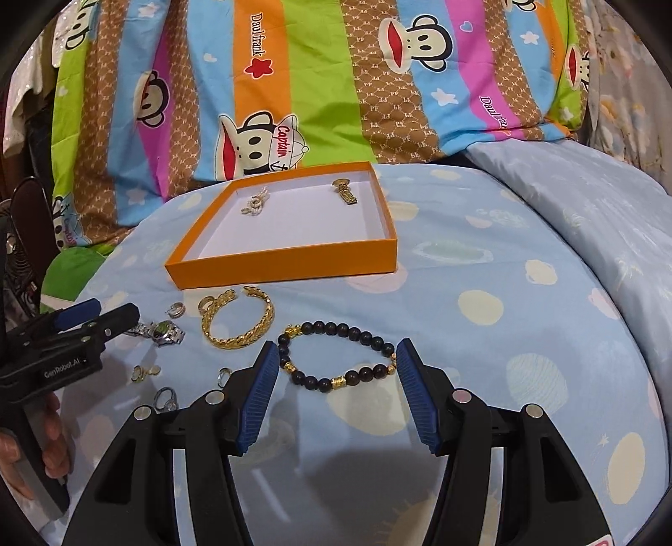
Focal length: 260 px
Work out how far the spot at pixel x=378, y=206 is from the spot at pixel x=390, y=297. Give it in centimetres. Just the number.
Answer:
12.8
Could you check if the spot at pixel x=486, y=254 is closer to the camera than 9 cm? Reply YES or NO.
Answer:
NO.
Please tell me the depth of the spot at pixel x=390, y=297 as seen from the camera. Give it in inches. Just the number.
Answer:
7.4
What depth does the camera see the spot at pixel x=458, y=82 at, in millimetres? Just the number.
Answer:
441
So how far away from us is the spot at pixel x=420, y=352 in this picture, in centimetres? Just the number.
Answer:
15.0
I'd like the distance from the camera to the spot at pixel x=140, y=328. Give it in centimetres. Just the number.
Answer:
18.6
